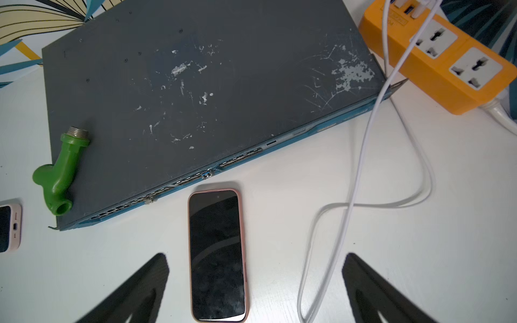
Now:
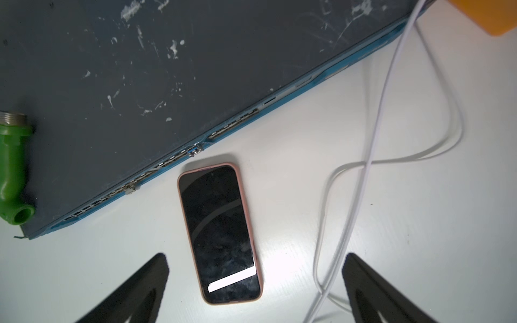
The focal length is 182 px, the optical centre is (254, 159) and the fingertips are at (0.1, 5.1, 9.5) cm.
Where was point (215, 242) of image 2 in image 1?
[211, 259]
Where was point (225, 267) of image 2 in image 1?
[217, 284]
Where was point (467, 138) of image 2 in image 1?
[436, 194]
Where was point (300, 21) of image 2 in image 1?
[298, 90]
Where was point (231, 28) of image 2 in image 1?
[247, 89]
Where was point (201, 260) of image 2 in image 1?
[196, 274]
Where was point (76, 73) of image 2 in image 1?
[130, 106]
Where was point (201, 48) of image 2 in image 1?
[223, 100]
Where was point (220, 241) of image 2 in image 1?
[216, 258]
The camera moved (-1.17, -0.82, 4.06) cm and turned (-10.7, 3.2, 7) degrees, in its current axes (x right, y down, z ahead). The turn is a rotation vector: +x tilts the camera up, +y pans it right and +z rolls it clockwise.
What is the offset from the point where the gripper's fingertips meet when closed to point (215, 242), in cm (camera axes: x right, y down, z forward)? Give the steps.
Same point in image 1: (211, 259)
Lens distortion: small, but non-square pixels can throw off triangulation
Depth ≈ 21.1 cm
Right of the camera ≈ -4.5 cm
Down from the camera ≈ 9.1 cm
From the fingertips = (right, down, depth) - fingertips = (-4.5, 9.1, 21.1) - (0.1, 5.1, 9.5) = (-4.6, 4.0, 11.6) cm
Between the fingers? no
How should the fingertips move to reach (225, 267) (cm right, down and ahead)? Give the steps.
Same point in image 1: (217, 284)
Lens distortion: small
Corrected for the turn = (217, 284) rotated by (10.7, -3.2, -7) degrees = (223, 244)
Disparity in y = 244 - 267 = -23 px
Pixels from centre = 244 - 159 = 85 px
Depth = (focal length × move down - pixels from centre × move ahead) / disparity = (182 × (-0.82) - 85 × 4.06) / (-23) = (-149.24 - 345.1) / (-23) = -494.34 / (-23) = 21.5 cm
Right of the camera ≈ -3.4 cm
Down from the camera ≈ 12.0 cm
From the fingertips = (right, down, depth) - fingertips = (-3.4, 12.0, 21.5) - (0.1, 5.1, 9.5) = (-3.5, 6.9, 12.0) cm
Between the fingers? no
